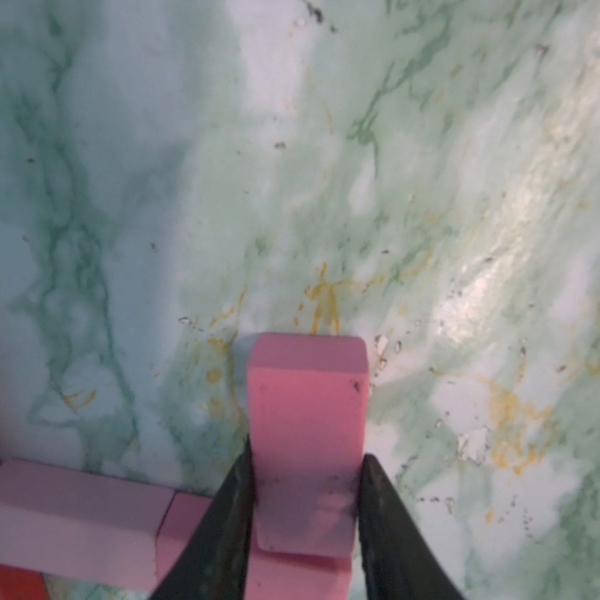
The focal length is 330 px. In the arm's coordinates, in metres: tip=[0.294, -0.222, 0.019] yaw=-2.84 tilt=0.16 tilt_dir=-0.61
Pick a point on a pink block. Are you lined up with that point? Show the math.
Pink block: at (306, 411)
Spot straight below the gripper: (300, 472)
Error right in the image ≈ 0.002 m
Error up in the image ≈ 0.026 m
Image right, in the arm's axes = (cos(yaw), sin(yaw)) = (cos(-2.84), sin(-2.84)) = (-0.955, -0.297)
Image up, in the arm's axes = (-sin(yaw), cos(yaw)) = (0.297, -0.955)
Move = error right × image right + error up × image up = 0.002 × (-0.955, -0.297) + 0.026 × (0.297, -0.955) = (0.006, -0.025) m
Target = tip + move = (0.294, -0.222) + (0.006, -0.025) = (0.300, -0.247) m
Distance to move = √(0.006² + (-0.025)²) = 0.026 m
Lined up (within 0.02 m)? 0.026 ≥ 0.02, so no
